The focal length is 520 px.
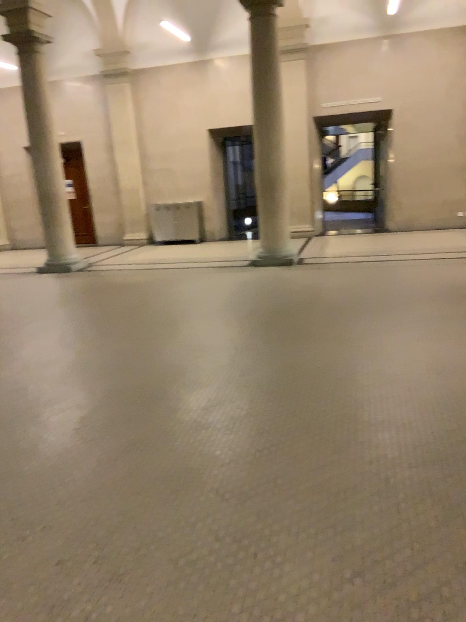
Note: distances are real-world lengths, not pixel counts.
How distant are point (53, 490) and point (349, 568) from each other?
1.56 m

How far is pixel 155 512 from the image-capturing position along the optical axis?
2.49 m

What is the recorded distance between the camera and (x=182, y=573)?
2092 millimetres

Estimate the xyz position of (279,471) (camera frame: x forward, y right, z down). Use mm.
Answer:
(2758, 251, 888)

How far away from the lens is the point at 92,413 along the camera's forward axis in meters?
3.64

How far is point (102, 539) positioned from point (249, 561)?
0.69 meters

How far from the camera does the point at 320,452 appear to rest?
9.59 ft

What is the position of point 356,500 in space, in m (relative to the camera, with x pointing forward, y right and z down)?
(2.47, 0.59, 0.93)

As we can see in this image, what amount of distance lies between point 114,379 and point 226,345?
3.71 ft

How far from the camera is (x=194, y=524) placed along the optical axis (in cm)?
238

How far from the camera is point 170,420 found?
136 inches

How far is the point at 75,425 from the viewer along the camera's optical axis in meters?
3.47

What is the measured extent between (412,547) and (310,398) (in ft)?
5.01

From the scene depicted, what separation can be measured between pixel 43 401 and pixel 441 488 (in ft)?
9.19

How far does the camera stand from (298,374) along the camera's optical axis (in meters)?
4.07

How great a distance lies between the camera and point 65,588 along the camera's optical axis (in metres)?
2.06

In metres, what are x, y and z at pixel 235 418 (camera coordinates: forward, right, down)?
(3.41, 0.02, 0.75)

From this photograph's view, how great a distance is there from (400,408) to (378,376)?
1.76ft
